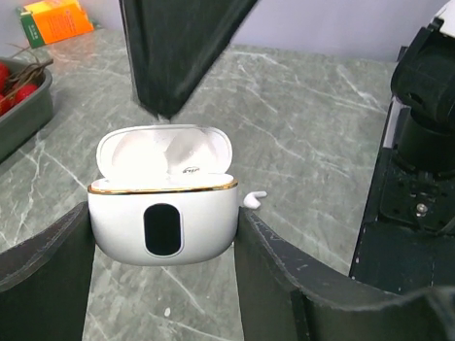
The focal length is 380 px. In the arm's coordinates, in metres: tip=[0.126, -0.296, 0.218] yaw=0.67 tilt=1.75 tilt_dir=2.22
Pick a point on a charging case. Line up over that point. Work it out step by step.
Charging case: at (163, 200)
Spot straight below the gripper: (168, 214)
Offset right in the picture ~ 0.001 m
Offset up in the picture ~ -0.013 m (measured in the arm's xy plane; from this camera angle, the point appears above the landing spot)
Picture right, in the arm's axes = (cos(yaw), sin(yaw)) = (cos(0.67), sin(0.67)) = (0.784, 0.621)
Picture up, in the arm's axes = (-sin(yaw), cos(yaw)) = (-0.621, 0.784)
Move = offset right * picture right + offset up * picture up = 0.001 * (0.784, 0.621) + (-0.013) * (-0.621, 0.784) = (0.009, -0.010) m
Target = tip + move = (0.126, -0.296) + (0.009, -0.010) = (0.135, -0.306) m
Distance to move = sqrt(0.009**2 + (-0.010)**2) = 0.013 m
Lined up before the move (within 0.02 m)? 0.013 < 0.02, so yes
